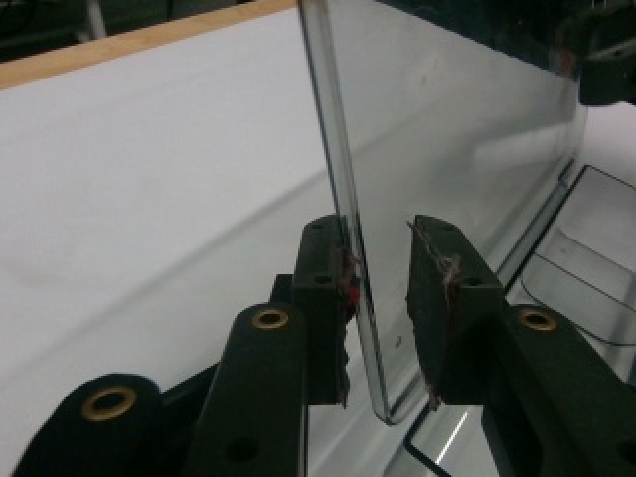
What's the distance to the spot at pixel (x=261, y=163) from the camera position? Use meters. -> It's 0.257 meters away.
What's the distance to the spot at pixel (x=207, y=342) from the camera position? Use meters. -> It's 0.174 meters away.
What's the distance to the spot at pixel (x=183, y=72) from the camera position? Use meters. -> It's 0.321 meters away.
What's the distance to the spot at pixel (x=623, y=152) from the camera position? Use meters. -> It's 0.313 meters away.
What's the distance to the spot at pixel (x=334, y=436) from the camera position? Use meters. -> It's 0.153 meters away.
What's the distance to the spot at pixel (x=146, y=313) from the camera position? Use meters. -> It's 0.181 meters away.
